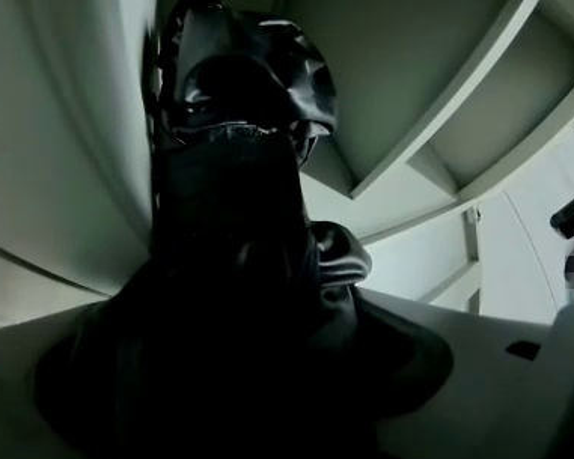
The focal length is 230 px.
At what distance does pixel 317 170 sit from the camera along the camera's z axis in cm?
24.5

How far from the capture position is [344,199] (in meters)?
0.245

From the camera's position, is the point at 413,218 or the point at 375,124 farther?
the point at 413,218

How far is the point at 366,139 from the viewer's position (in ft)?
0.696

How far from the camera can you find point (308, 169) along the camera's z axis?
244 millimetres

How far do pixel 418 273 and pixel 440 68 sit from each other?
0.729ft

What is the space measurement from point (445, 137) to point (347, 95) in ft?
0.731

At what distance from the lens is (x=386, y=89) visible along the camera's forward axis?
17.5cm

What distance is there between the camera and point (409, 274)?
26.3 centimetres

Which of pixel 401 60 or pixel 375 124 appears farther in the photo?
pixel 375 124

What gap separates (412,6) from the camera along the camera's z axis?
0.122m

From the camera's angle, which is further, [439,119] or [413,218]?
[413,218]

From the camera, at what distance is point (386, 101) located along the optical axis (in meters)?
0.179

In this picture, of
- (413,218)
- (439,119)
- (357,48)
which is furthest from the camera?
(413,218)

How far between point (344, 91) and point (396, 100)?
2.86 inches

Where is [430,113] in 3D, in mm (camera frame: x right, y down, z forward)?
(113, -82, 149)

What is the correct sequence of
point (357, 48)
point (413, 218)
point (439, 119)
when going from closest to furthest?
point (439, 119) < point (357, 48) < point (413, 218)

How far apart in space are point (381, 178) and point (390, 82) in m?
0.090

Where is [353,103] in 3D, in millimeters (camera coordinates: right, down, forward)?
(74, -129, 214)

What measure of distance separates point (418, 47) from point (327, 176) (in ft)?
0.497

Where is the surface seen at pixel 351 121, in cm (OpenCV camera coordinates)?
(7.2, -11.2, 22.2)

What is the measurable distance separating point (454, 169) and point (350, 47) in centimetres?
26.0

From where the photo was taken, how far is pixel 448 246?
0.307m
